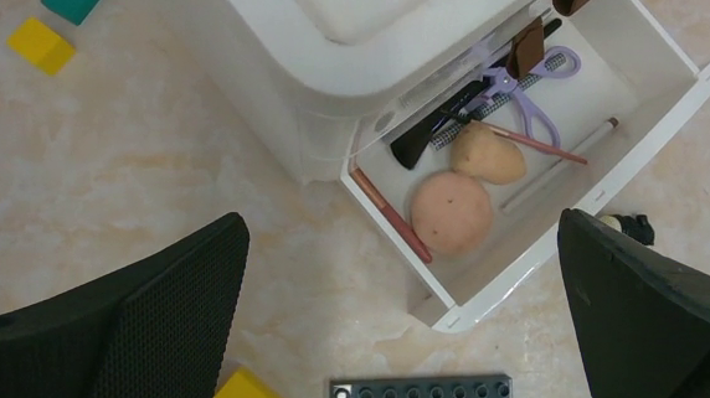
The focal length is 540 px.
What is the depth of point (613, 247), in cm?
11.3
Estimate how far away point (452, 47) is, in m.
0.155
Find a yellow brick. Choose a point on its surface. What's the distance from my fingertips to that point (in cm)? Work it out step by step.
Where the fingertips would meet: at (402, 223), depth ≈ 14.9 cm
Yellow brick: at (36, 42), depth ≈ 35.0 cm
Ahead = object depth - fingertip depth = 35.0 - 14.9 = 20.1 cm
Right of the fingertips ≈ -24.1 cm
Down from the fingertips ≈ -9.3 cm
Total distance = sqrt(ahead^2 + right^2 + down^2) = sqrt(20.1^2 + (-24.1)^2 + (-9.3)^2) = 32.7 cm
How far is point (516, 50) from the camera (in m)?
0.289
